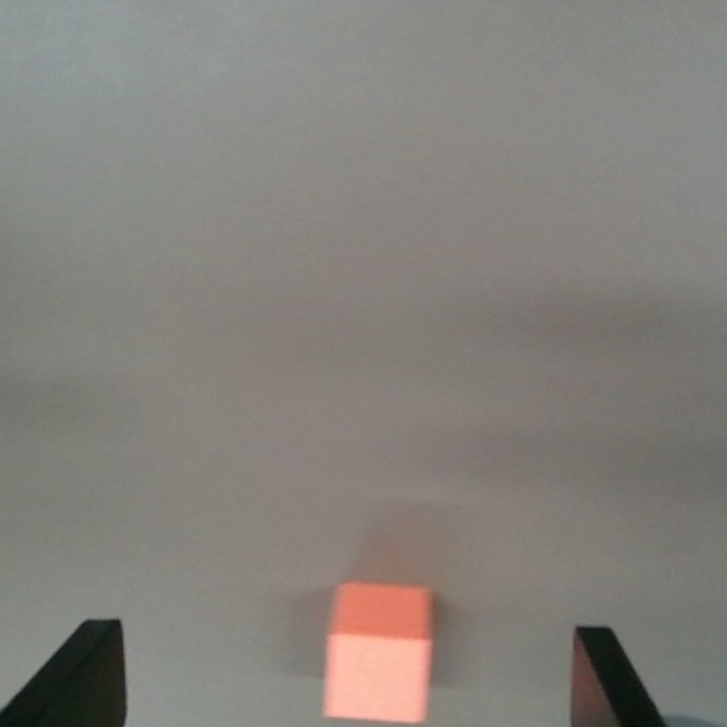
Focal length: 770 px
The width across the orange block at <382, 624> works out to 6.4 cm.
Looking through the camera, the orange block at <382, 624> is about 49.6 cm away.
